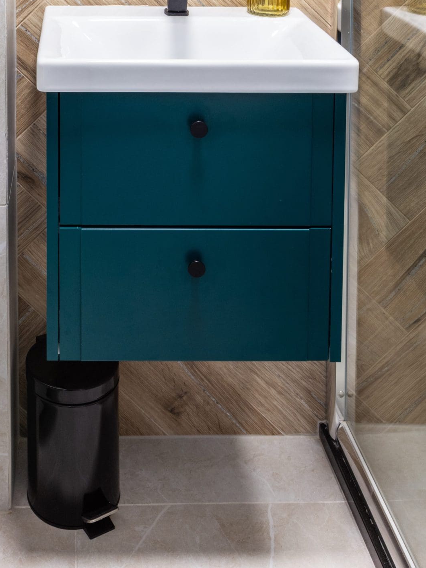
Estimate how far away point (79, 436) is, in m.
1.824
